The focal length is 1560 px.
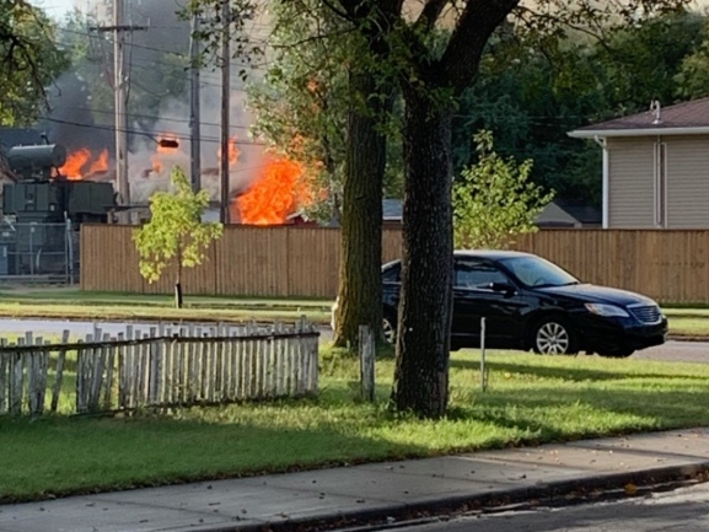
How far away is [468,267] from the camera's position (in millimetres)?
25808

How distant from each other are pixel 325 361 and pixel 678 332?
33.8ft

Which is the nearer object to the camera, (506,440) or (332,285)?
(506,440)

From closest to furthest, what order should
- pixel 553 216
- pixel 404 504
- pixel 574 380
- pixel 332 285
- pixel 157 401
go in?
1. pixel 404 504
2. pixel 157 401
3. pixel 574 380
4. pixel 332 285
5. pixel 553 216

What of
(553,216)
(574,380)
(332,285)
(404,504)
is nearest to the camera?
(404,504)

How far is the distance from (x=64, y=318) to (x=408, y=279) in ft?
69.0

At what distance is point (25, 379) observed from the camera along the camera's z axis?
15515 mm

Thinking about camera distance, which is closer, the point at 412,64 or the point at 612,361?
the point at 412,64

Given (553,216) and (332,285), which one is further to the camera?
(553,216)

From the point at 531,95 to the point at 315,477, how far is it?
242 inches

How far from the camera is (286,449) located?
46.2ft

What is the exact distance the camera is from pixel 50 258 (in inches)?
2638

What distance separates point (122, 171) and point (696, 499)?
50683mm

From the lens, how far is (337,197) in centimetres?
4975

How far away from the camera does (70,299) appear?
47501 mm

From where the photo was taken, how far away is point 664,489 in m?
13.0

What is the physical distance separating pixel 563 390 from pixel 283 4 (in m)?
6.42

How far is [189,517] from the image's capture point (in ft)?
35.5

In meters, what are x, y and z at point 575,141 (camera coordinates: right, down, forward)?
(8.76, -4.92, 62.33)

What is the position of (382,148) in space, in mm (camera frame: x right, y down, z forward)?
(432, -1808, 23988)

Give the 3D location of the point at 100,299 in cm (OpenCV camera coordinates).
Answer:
(-770, 101, 4710)

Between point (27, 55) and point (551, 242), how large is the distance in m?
26.1

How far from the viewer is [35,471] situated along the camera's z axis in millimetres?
12489
